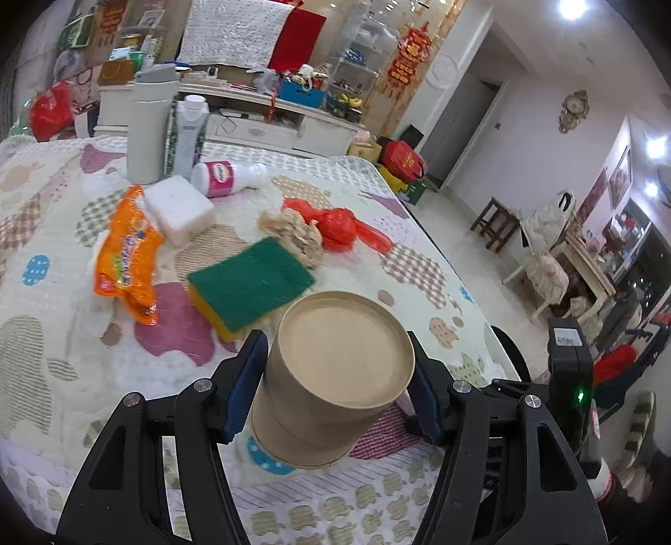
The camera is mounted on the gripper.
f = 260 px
<question>Is the point at (261, 116) farther from the camera than the point at (430, 166), or is it the other way around?</question>
<answer>point at (430, 166)</answer>
<question>Checking: how far is the point at (274, 432) from the point at (430, 166)? In m, please.</question>
<answer>4.46</answer>
<question>Could you estimate how far the point at (350, 276) is from the camera? In m, please.</question>
<answer>0.31</answer>
<question>I need the actual distance from the point at (350, 276) to the point at (531, 129), not the on-screen one. In m, please.</question>
<answer>3.38</answer>
<question>Please tell me the depth of the point at (274, 432) as seen from the camera. In m, please.</question>
<answer>0.10</answer>
<question>Depth comparison between the point at (124, 313) and the point at (497, 191): which is farther?</question>
<answer>point at (497, 191)</answer>
<question>the depth at the point at (531, 129)? In m, please.</question>
<answer>2.02</answer>
